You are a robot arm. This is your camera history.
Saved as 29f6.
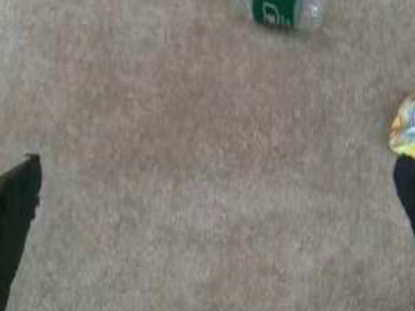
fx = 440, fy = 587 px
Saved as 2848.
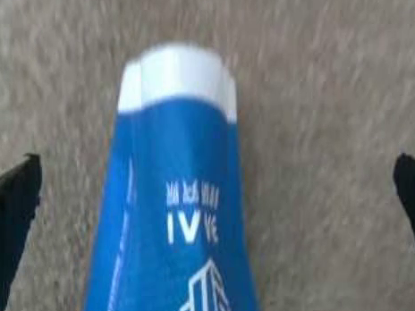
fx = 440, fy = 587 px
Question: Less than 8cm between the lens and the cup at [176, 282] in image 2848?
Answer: No.

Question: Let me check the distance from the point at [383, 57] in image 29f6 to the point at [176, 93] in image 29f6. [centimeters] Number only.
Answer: 24.4

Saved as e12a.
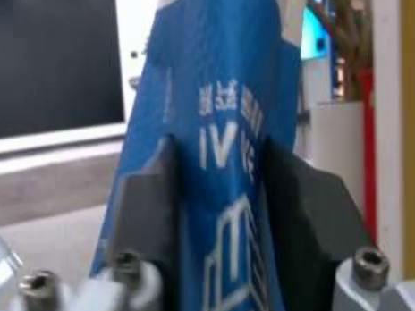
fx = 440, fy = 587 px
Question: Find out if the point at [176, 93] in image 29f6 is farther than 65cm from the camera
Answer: No.

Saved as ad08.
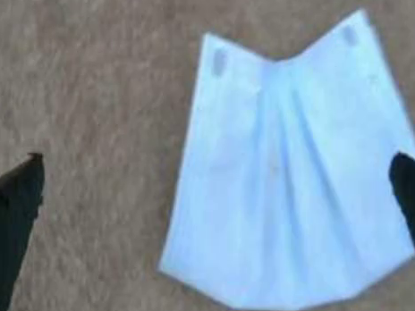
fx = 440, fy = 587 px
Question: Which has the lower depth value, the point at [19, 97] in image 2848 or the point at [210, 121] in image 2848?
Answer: point at [210, 121] in image 2848

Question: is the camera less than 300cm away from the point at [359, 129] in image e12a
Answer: Yes.

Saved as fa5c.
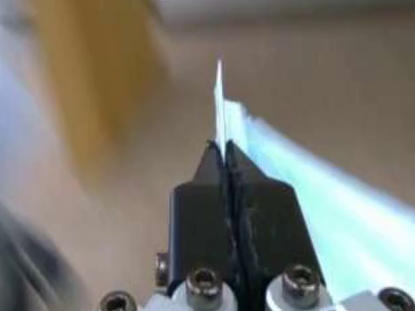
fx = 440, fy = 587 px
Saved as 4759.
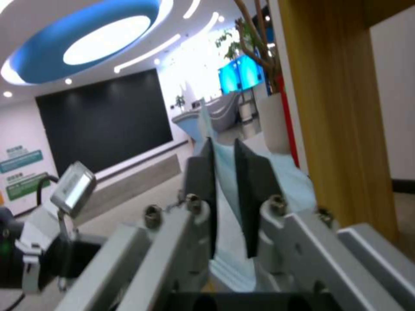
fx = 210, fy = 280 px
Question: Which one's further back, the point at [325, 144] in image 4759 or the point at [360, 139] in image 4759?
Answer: point at [360, 139] in image 4759

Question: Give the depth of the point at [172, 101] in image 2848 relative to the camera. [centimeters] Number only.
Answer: 13.8

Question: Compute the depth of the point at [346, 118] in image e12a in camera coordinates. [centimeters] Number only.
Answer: 172.6

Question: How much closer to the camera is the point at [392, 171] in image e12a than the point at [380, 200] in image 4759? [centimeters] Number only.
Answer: 9.9

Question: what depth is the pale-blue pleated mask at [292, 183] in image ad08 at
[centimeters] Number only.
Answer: 17.4

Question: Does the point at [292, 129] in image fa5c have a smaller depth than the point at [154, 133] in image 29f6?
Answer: No.

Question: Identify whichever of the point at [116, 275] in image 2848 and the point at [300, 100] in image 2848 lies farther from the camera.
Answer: point at [300, 100] in image 2848

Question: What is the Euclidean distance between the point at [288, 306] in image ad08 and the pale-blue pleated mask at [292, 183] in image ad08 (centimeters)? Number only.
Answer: 3.7

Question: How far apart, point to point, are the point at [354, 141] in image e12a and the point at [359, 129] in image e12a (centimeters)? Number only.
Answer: 4.4

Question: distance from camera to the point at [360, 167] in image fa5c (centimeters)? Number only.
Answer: 63.3

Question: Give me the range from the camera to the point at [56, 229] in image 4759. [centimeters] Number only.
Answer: 20.1

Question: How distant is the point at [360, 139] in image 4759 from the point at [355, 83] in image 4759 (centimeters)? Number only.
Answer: 12.2

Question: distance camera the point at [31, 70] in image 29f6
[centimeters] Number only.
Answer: 50.5

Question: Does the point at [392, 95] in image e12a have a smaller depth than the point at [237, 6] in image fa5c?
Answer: Yes.

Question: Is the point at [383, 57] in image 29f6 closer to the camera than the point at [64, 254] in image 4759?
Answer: No.

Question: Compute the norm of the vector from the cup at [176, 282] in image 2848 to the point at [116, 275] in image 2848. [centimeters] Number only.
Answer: 3.4

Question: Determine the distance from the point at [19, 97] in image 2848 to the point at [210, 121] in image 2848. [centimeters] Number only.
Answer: 11.1

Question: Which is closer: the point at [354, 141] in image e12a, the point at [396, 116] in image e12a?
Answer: point at [396, 116] in image e12a

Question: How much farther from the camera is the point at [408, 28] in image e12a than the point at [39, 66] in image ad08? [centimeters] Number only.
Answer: 33.5

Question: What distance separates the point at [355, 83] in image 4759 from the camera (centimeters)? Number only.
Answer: 59.1

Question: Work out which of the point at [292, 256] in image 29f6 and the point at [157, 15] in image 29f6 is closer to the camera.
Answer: point at [292, 256] in image 29f6

